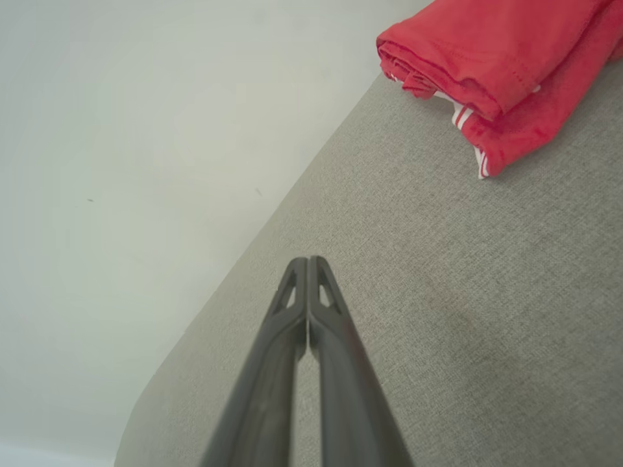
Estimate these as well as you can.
Estimate how far from the lens the red garment at <514, 71> is. Roughly is fine. Don't use digits.
sixteen centimetres

Assess if the point at <24, 116> is at a larger distance from the camera than the point at <619, 104>.
yes

Is the point at <468, 231> less than 25 centimetres from the camera?
yes

is the point at <188, 220> nearer to camera compared to the point at <267, 43>
no

If I drew a straight line from the point at <188, 220> to the red garment at <514, 71>, how long would it be? Roughly is fine. Don't use digits.
fifty-seven centimetres

Can you tell how far the point at <220, 48> is from the camera? Roughly is fine. Don't use digits.
fifty-one centimetres

Please compute the straight-line distance between the point at <267, 43> and the point at <28, 211>. Roughly is fine. Don't use digits.
fifty-one centimetres

